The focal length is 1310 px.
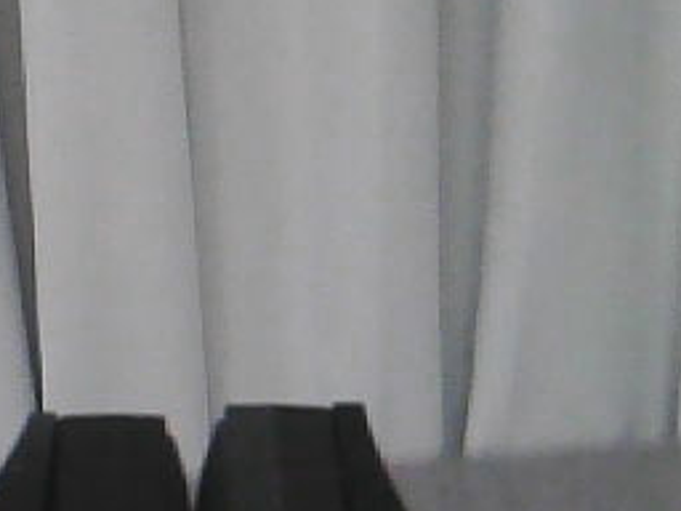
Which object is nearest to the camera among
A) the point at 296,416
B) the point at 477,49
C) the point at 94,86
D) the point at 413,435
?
the point at 296,416

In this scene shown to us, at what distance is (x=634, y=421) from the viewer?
789 millimetres

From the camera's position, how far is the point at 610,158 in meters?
0.726

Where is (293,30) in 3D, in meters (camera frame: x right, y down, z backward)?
(-0.024, -0.116, -0.673)

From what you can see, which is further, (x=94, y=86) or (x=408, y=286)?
(x=408, y=286)

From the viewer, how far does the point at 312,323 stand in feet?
2.398

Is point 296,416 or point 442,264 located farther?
point 442,264

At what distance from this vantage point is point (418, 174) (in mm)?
704

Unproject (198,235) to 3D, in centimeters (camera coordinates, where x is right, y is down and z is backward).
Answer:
(-7.8, -1.0, -71.2)

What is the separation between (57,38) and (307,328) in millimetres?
217

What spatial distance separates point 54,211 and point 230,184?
0.100m

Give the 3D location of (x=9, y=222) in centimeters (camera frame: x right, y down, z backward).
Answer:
(-17.0, -1.6, -66.2)

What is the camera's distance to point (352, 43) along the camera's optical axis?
0.666m

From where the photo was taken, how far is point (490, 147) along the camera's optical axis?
2.318 ft

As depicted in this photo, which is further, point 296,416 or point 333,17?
point 333,17

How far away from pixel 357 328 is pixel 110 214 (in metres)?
0.154

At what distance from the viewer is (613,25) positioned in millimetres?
700

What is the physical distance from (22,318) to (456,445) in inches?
10.11

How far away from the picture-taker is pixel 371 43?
0.666m

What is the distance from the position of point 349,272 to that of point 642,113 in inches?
7.10

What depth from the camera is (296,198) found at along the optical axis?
70.7cm

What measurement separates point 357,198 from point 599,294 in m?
0.152

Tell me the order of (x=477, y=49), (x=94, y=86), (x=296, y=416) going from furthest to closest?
(x=477, y=49) → (x=94, y=86) → (x=296, y=416)
